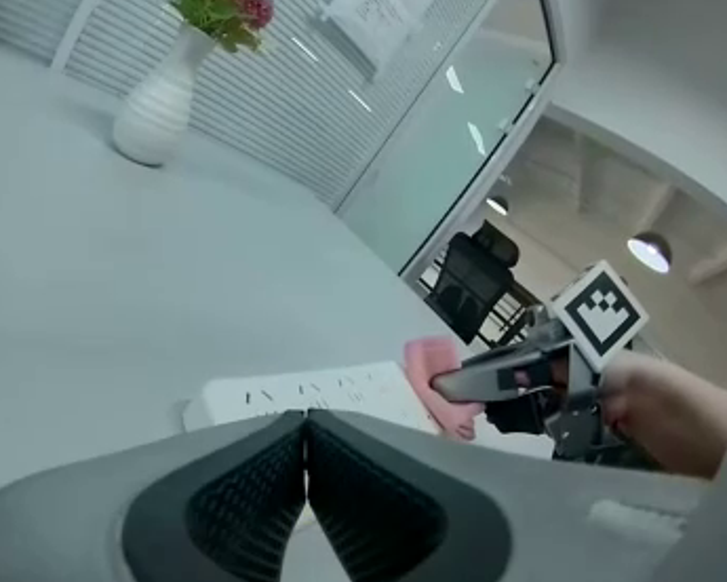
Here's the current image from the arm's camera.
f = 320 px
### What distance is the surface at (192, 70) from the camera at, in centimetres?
Around 33.9 centimetres.

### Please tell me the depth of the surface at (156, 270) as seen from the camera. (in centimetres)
23.4 centimetres.

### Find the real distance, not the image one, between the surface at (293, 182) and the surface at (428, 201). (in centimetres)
About 114.0 centimetres.

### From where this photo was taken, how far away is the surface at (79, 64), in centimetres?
Approximately 44.9 centimetres.

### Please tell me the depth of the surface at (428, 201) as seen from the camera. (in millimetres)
About 1946 millimetres.

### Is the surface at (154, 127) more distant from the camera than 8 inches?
yes

